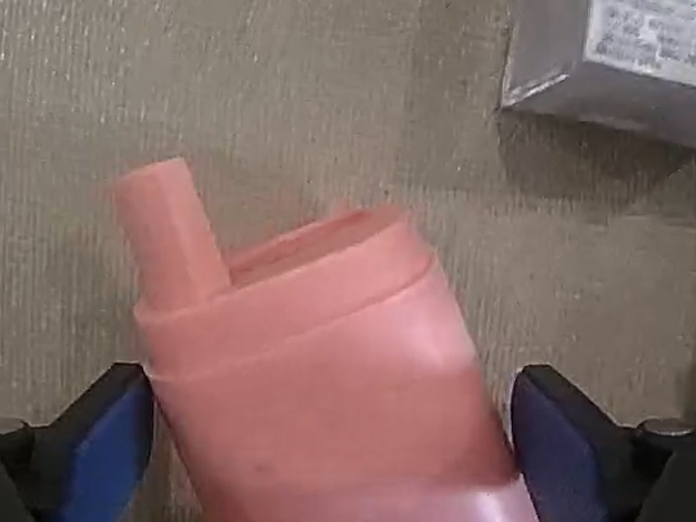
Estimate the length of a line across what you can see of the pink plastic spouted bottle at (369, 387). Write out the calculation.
Real size ≈ 4.5 cm
Edge pixels: (180, 457), (475, 348)
Size in the image = sqrt((475 - 180)^2 + (457 - 348)^2) = 314 px
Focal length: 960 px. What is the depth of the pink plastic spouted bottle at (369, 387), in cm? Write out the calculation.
Distance from the camera = focal length * real size / size in the image = 960 * 4.5 / 314 = 13.8 cm
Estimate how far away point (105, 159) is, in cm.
18.3
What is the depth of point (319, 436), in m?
0.126
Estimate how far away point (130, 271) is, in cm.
18.1
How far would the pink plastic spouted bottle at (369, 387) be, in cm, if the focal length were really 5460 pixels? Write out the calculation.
Distance from the camera = focal length * real size / size in the image = 5460 * 4.5 / 314 = 78.2 cm
